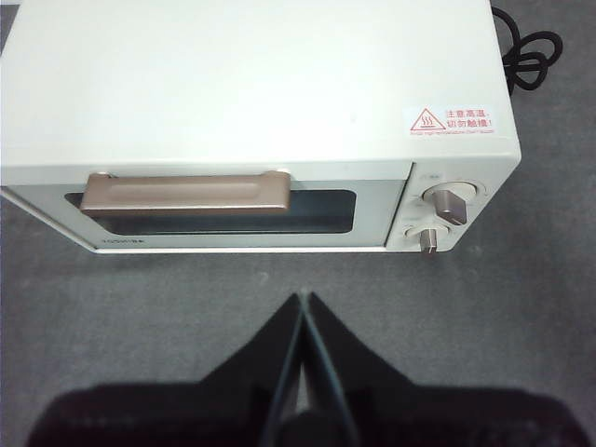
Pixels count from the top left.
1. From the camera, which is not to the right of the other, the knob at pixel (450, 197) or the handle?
the handle
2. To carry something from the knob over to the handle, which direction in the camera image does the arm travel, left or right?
left
